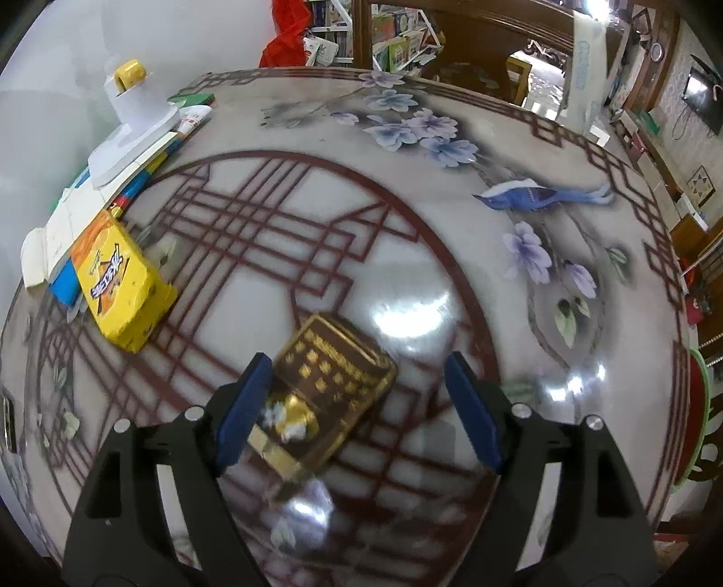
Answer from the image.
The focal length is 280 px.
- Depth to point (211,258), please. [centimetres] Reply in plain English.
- The camera is 17.8 cm from point (211,258).
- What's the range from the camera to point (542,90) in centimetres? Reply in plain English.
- 106.3 cm.
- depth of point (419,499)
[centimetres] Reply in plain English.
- Somewhere near 10.7 cm.
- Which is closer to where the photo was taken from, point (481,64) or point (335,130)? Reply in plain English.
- Going with point (335,130).
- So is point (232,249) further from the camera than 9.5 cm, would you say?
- yes
